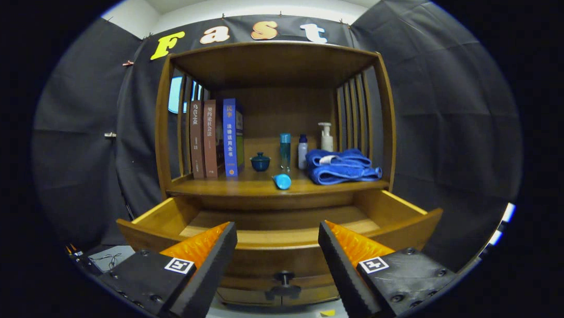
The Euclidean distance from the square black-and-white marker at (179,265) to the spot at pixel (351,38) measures 1.72 meters.
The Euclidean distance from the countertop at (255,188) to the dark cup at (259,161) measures 0.19 meters.
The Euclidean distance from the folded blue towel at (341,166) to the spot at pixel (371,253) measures 0.32 meters.
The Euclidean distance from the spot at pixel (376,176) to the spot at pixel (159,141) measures 0.52 meters.
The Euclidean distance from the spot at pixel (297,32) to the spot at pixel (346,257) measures 1.47 meters.
